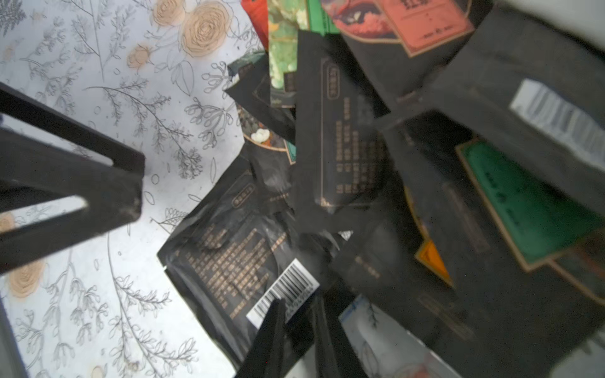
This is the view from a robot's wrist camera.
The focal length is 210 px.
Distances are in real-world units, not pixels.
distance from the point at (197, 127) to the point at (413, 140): 0.121 meters
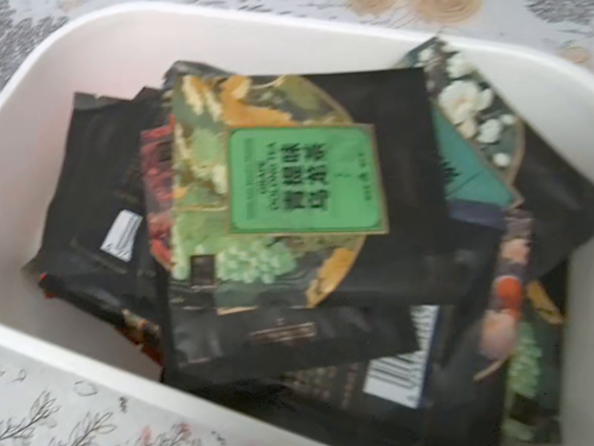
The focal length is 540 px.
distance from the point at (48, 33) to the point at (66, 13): 0.021 meters
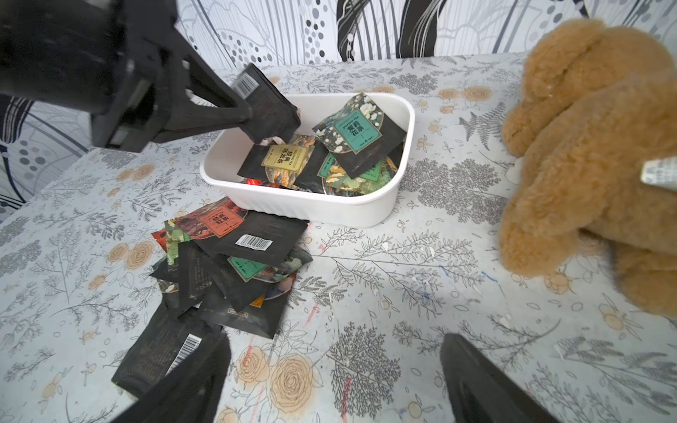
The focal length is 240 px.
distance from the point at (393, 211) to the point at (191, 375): 0.236 meters
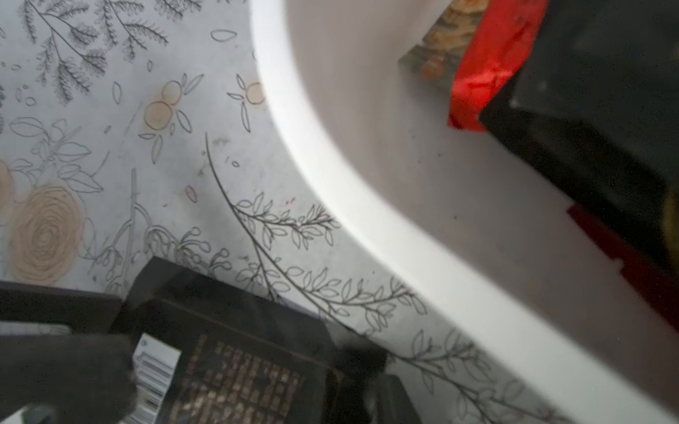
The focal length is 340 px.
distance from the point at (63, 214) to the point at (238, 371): 0.099 meters
